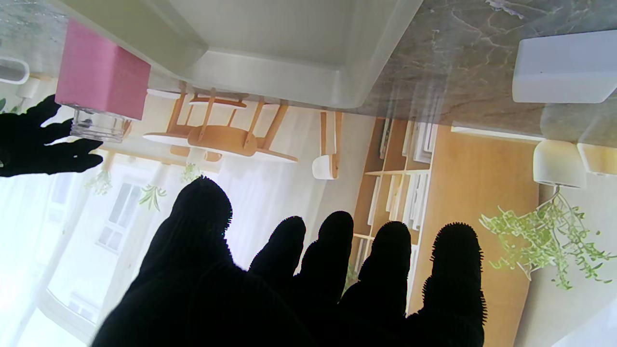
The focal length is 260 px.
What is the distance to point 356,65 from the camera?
0.808 feet

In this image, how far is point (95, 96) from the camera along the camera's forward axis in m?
0.251

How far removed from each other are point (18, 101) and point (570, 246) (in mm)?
1321

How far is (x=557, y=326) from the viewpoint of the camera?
373 millimetres

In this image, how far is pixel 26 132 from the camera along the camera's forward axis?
29.8 centimetres

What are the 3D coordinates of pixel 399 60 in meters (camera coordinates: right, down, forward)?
(0.097, -0.116, 0.259)

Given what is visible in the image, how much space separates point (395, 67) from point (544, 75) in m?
0.128

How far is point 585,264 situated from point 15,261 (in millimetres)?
1163

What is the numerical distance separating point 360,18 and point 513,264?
0.415 metres

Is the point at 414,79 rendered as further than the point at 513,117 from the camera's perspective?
No

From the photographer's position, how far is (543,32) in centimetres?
17.6

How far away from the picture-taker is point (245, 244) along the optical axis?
1.626ft

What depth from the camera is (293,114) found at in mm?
547

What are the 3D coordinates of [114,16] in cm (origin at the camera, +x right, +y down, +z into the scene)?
(-15.3, -13.1, 21.3)

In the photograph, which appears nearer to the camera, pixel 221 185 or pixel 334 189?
pixel 334 189

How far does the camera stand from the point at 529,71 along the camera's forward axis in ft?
0.604

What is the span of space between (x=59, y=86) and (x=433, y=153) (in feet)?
1.682

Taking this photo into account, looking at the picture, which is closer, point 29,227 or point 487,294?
point 487,294

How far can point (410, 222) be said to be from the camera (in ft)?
1.424

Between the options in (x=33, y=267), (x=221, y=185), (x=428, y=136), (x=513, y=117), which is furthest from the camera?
(x=33, y=267)

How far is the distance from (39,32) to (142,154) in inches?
12.11

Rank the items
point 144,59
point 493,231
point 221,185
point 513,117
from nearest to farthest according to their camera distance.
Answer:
point 144,59
point 513,117
point 493,231
point 221,185

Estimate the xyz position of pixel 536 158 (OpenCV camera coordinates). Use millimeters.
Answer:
(380, -30, 421)
